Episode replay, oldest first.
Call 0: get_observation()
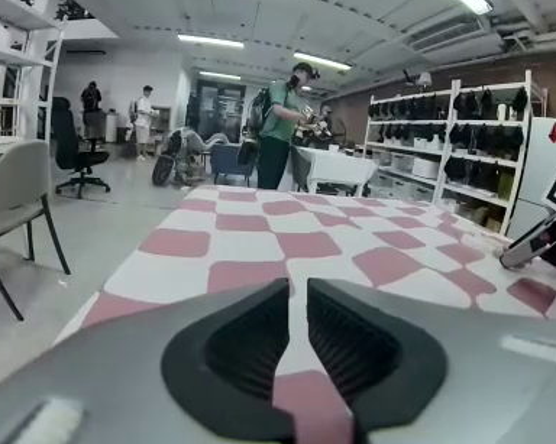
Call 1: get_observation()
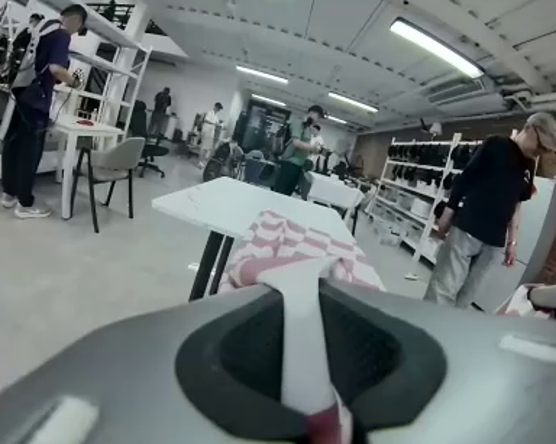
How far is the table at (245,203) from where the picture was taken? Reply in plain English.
The distance between the lens and the table at (245,203) is 92cm.
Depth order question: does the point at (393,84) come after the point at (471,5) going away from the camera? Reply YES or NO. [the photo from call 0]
YES
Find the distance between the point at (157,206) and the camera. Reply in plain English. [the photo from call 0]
The point at (157,206) has a depth from the camera of 232cm.
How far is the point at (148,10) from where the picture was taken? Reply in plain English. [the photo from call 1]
The estimated depth of the point at (148,10) from the camera is 226cm.
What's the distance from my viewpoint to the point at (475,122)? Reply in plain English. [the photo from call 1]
The depth of the point at (475,122) is 264cm.
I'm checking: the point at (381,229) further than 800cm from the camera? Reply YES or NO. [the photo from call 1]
NO
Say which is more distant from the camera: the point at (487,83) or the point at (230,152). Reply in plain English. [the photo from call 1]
Comparing the point at (230,152) and the point at (487,83), the more distant object is the point at (230,152).
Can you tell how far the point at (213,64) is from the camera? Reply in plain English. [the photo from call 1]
The range from the camera to the point at (213,64) is 428cm.
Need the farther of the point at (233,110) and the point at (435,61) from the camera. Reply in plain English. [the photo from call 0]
Comparing the point at (233,110) with the point at (435,61), the object at greater depth is the point at (233,110).
